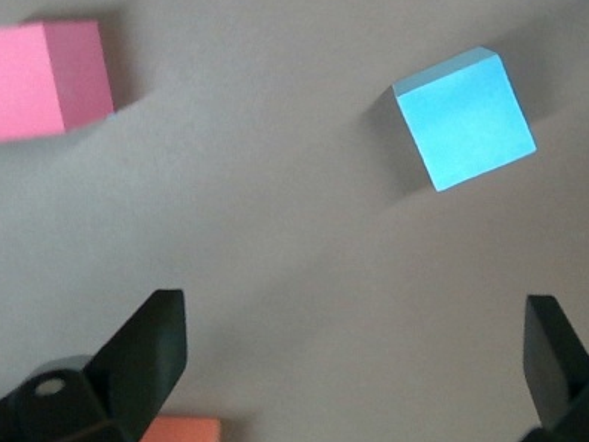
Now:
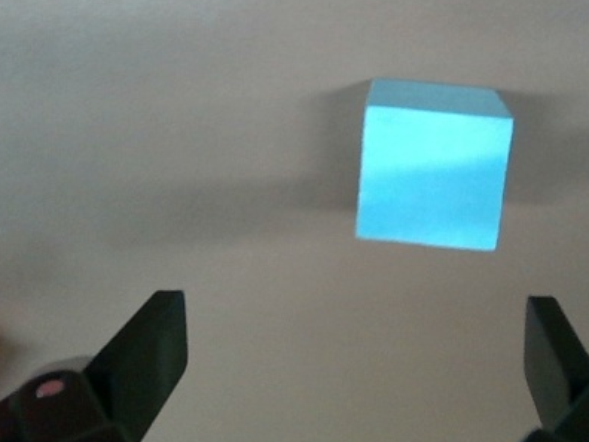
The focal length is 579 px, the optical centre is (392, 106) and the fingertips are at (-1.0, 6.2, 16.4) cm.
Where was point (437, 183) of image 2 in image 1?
[472, 124]
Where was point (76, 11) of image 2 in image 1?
[166, 147]
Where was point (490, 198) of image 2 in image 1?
[513, 115]
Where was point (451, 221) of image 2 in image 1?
[495, 145]
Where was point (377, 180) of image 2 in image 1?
[430, 145]
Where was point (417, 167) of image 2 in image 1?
[452, 120]
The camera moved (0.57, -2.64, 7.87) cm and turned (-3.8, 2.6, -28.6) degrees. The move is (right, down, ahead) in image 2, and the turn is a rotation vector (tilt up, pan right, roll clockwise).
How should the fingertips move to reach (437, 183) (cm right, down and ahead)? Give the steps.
In image 1: (472, 124)
Lens distortion: small
Without the rotation = (472, 124) rotated by (3.8, -2.6, 28.6) degrees = (437, 117)
Disparity in y = 117 - 183 = -66 px
Pixels from centre = 117 - 106 = 11 px
Depth = (focal length * move down - pixels from centre * move ahead) / disparity = (579 * (-2.64) - 11 * 7.87) / (-66) = (-1528.56 - 86.57) / (-66) = -1615.13 / (-66) = 24.5 cm
Right of the camera = (x - centre x) * depth / focal length = (437 - 392) * 24.5 / 579 = 1.9 cm
Down from the camera = (y - centre y) * depth / focal length = (183 - 106) * 24.5 / 579 = 3.3 cm
From the fingertips = (right, down, depth) - fingertips = (1.9, 3.3, 24.5) - (-1.0, 6.2, 16.4) = (2.9, -2.9, 8.1) cm
If I closed now, would that point be between the fingertips? no
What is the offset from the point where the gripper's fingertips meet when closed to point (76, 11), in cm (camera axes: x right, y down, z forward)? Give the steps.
In image 1: (166, 147)
Lens distortion: small
Without the rotation = (166, 147) rotated by (3.8, -2.6, 28.6) degrees = (153, -12)
Disparity in x = 153 - 76 = 77 px
Pixels from centre = 153 - 392 = -239 px
Depth = (focal length * move right - pixels from centre * move ahead) / disparity = (579 * 0.57 - (-239) * 7.87) / 77 = (330.03 - (-1880.93)) / 77 = 2210.96 / 77 = 28.7 cm
Right of the camera ≈ -15.8 cm
Down from the camera ≈ -4.8 cm
From the fingertips = (right, down, depth) - fingertips = (-15.8, -4.8, 28.7) - (-1.0, 6.2, 16.4) = (-14.8, -11.0, 12.3) cm
If I closed now, would that point be between the fingertips? no
